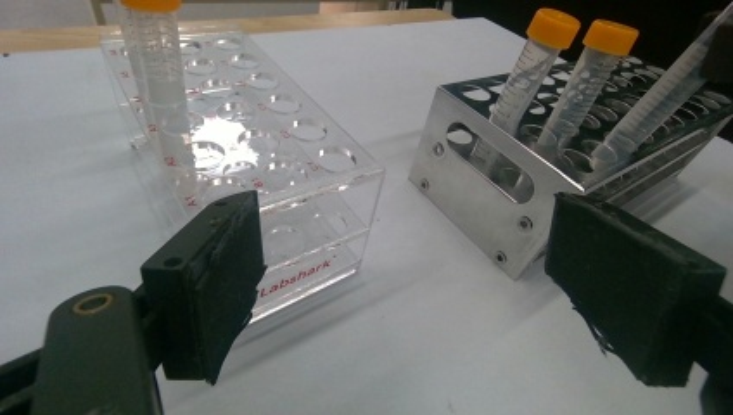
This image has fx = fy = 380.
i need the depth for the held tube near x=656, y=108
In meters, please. 0.187 meters
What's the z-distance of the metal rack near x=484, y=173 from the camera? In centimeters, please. 21.9 centimeters
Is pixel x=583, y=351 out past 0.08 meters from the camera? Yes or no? yes
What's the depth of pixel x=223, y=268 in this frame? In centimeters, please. 6.6 centimeters
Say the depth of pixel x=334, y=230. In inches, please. 6.8 inches
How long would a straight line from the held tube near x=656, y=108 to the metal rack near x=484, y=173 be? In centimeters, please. 8.8 centimeters
